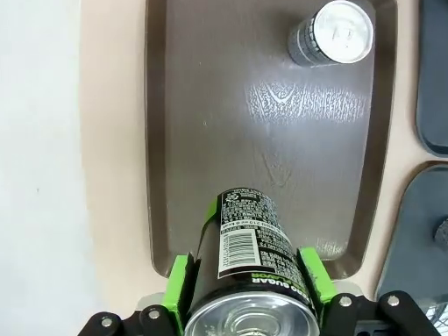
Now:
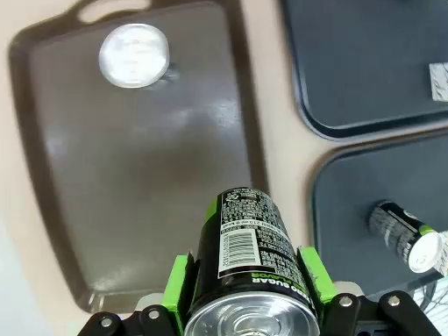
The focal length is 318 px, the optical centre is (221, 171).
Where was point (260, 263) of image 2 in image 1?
on the gripper
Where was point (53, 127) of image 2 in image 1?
[180, 72]
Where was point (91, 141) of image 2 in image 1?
[221, 98]
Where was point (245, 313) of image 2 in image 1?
moved
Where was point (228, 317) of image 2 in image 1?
moved
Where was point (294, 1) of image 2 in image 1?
[429, 24]
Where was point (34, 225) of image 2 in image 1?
[122, 172]
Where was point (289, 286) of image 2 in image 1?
on the gripper
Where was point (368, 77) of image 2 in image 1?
out of view
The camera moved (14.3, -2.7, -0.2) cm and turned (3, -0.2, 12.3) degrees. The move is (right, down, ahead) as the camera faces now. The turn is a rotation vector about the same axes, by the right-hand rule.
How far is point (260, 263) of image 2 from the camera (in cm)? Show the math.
In image 1: it moves with the camera, so can't triangulate
Depth by eye ≈ 11.0 cm
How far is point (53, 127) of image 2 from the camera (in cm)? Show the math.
In image 1: (180, 72)
Lens distortion: too large to triangulate
Depth by eye ≈ 35.6 cm
